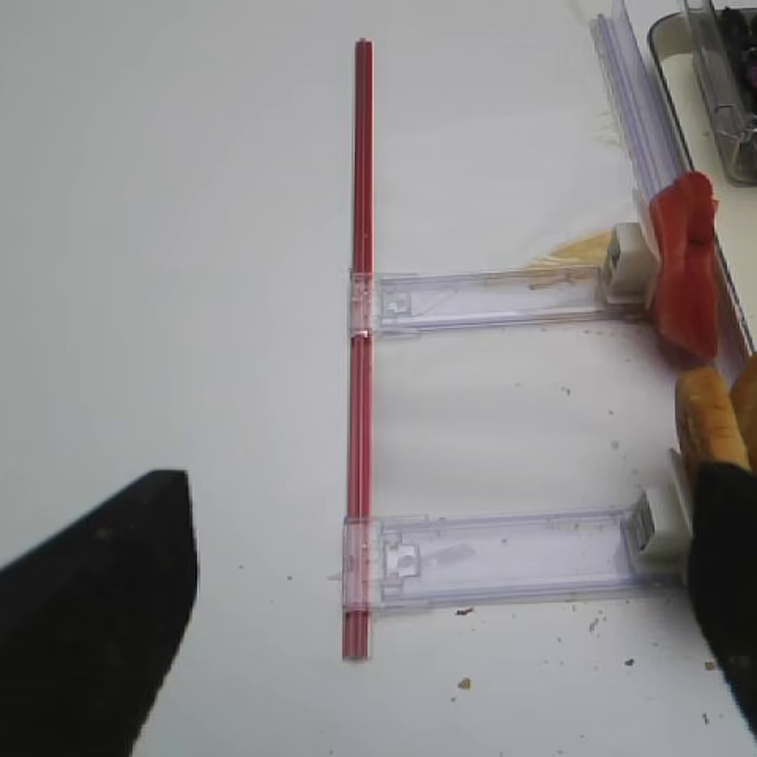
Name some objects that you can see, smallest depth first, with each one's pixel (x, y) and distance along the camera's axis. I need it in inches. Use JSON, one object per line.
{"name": "bread bun", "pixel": [707, 428], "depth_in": 10.4}
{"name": "red rod", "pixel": [355, 626], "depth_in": 12.5}
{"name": "red tomato slice", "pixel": [685, 300], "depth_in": 13.6}
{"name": "clear plastic rail", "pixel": [655, 153], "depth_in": 18.1}

